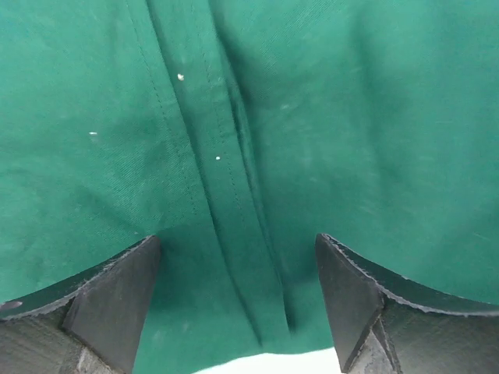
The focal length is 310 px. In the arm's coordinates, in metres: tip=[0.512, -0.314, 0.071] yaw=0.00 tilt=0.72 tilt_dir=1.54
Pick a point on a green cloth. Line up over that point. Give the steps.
Green cloth: at (192, 161)
Spot straight below the gripper: (237, 234)
Error right in the image ≈ -0.021 m
Error up in the image ≈ 0.037 m
Image right, in the arm's axes = (cos(yaw), sin(yaw)) = (cos(0.00), sin(0.00)) = (1.000, 0.000)
Image up, in the arm's axes = (-sin(yaw), cos(yaw)) = (0.000, 1.000)
Move = error right × image right + error up × image up = -0.021 × (1.000, 0.000) + 0.037 × (0.000, 1.000) = (-0.021, 0.037) m
New position = tip + move = (0.512, -0.314) + (-0.021, 0.037) = (0.491, -0.277) m
Distance to move = √((-0.021)² + 0.037²) = 0.043 m
Lined up to begin with (within 0.02 m)? 0.043 ≥ 0.02, so no
